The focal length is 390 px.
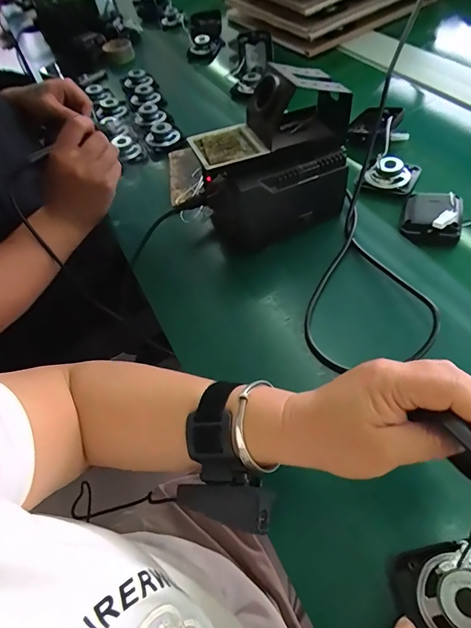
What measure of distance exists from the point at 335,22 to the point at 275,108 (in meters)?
0.51

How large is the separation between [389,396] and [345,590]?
0.17 meters

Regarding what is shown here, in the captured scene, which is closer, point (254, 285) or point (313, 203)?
point (313, 203)

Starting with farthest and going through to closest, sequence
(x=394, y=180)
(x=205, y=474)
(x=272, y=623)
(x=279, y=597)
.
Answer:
(x=394, y=180)
(x=279, y=597)
(x=272, y=623)
(x=205, y=474)

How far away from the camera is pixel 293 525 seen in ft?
1.00

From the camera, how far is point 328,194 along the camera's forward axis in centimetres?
45.1

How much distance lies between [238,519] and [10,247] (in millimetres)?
448

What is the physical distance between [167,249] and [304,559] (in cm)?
36.8

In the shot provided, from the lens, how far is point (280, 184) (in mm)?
413

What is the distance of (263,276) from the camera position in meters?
0.51

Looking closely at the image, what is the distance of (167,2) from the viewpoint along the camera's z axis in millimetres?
937

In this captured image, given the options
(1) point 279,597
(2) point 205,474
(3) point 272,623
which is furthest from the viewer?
(1) point 279,597

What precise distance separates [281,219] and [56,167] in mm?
304

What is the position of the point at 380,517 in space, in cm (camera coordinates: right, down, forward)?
(11.2, 15.7, 29.9)

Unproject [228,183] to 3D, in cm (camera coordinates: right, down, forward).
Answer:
(-0.7, -13.8, 40.7)

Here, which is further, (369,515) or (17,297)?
(17,297)

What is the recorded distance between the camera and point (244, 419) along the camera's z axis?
0.852 feet

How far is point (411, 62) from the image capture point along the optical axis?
607mm

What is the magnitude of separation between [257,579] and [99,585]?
29.7 cm

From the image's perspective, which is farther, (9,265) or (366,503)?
(9,265)

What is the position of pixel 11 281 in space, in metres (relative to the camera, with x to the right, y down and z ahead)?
(-0.297, -0.043, 0.511)

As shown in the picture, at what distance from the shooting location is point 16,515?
216mm

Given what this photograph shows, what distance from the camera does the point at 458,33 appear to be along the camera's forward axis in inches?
33.10
